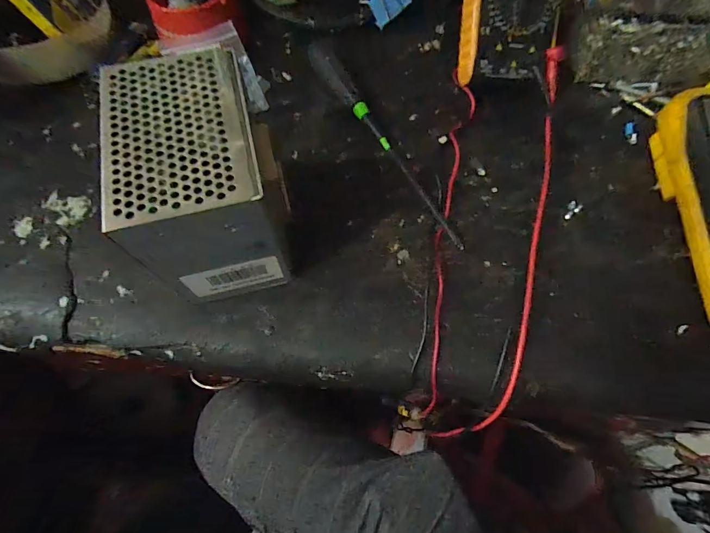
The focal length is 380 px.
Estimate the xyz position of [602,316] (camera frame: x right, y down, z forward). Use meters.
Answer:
(0.173, 0.035, 0.266)

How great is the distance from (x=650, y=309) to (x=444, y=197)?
0.165 metres

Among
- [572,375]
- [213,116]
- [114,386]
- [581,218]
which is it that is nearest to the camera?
[213,116]

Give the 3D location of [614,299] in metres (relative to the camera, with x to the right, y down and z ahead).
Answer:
(0.183, 0.023, 0.270)

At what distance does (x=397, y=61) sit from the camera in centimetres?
37.9

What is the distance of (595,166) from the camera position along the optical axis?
32.2 cm

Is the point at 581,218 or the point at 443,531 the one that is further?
the point at 443,531

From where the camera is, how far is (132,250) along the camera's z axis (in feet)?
0.645

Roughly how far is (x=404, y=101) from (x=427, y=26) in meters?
0.103

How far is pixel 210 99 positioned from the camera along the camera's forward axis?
0.206 meters

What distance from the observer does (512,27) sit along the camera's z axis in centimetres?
31.8

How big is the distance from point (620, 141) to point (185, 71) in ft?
1.135

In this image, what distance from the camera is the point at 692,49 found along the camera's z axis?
0.323m

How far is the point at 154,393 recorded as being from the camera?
794mm

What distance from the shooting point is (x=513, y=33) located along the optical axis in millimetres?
320

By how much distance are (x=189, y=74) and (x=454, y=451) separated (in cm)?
58.6

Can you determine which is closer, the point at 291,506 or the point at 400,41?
the point at 291,506

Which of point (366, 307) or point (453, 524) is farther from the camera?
point (453, 524)

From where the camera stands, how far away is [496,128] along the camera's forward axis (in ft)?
1.090

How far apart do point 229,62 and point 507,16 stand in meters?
0.239

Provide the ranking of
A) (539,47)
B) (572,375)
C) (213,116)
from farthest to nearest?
(539,47) > (572,375) > (213,116)

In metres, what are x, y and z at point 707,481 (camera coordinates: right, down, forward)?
(0.409, 0.249, 0.442)

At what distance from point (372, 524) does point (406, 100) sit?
1.269 feet
